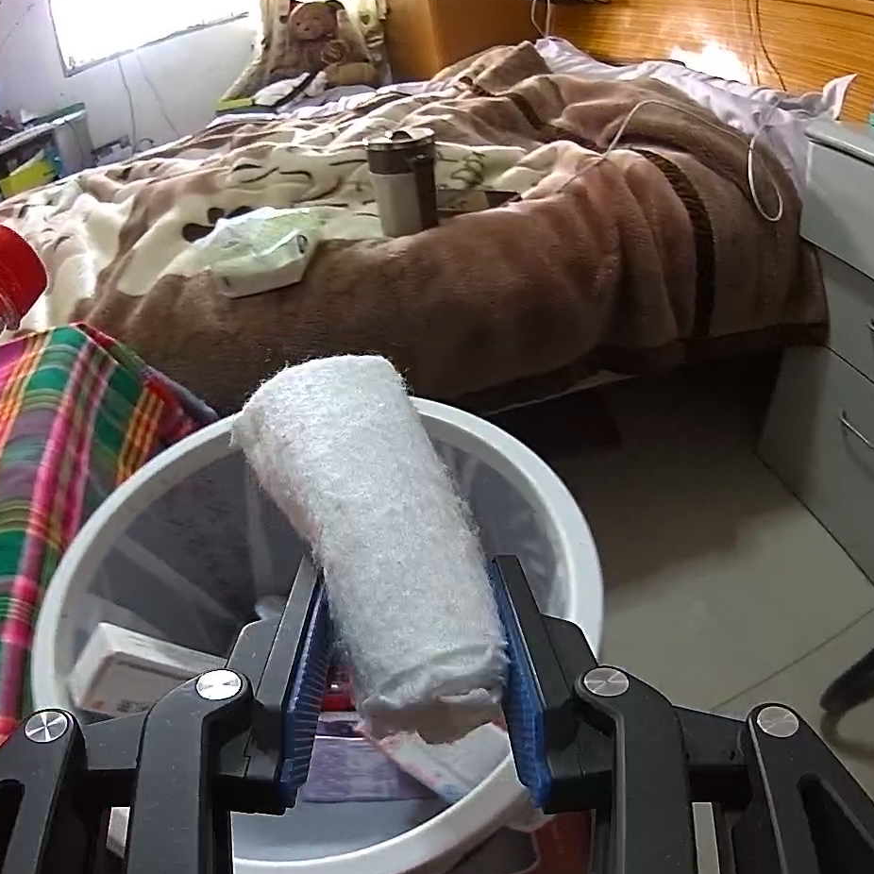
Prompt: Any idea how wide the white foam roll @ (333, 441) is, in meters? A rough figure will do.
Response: 0.03 meters.

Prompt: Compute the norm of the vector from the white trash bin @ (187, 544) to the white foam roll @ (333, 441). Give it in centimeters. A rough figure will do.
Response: 22 centimeters.

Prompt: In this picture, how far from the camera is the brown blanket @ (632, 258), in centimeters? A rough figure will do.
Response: 61 centimeters.

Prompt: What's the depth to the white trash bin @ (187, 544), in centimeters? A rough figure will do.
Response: 31 centimeters.

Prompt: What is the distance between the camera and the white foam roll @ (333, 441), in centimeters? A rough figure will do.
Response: 13 centimeters.

